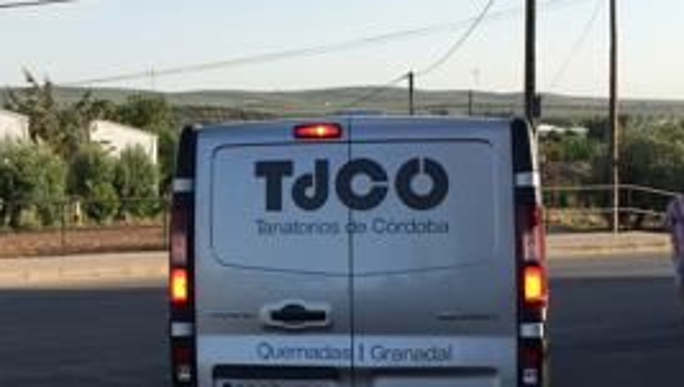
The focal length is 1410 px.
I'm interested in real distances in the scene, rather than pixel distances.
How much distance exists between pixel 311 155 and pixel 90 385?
15.7 feet

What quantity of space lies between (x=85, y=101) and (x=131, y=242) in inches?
1423

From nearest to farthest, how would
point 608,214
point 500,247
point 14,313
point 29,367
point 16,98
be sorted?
1. point 500,247
2. point 29,367
3. point 14,313
4. point 608,214
5. point 16,98

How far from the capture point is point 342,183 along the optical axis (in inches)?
277

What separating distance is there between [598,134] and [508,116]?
7159cm

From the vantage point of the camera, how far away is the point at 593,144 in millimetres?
70704

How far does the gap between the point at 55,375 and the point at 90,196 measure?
33.0 m

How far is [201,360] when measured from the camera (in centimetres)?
714

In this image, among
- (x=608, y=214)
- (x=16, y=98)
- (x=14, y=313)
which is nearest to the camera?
(x=14, y=313)

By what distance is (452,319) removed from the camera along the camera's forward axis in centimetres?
699

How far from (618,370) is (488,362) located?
5.46 metres

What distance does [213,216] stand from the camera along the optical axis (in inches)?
280

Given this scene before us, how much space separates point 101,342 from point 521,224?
7.68 metres

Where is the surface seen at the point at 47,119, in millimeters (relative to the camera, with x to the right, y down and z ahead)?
(-12672, -3165, 59918)

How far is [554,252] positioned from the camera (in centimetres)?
2892

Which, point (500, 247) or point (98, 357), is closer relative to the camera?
point (500, 247)

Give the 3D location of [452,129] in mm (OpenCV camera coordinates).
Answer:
(541, -320, 7098)

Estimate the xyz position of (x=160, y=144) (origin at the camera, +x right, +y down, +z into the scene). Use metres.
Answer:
(-8.98, -2.38, 69.49)

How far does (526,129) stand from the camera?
23.4 feet

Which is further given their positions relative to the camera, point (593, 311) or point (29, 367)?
point (593, 311)

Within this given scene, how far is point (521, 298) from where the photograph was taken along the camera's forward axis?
275 inches

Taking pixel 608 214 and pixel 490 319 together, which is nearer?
pixel 490 319

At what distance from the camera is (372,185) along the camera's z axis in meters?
7.04
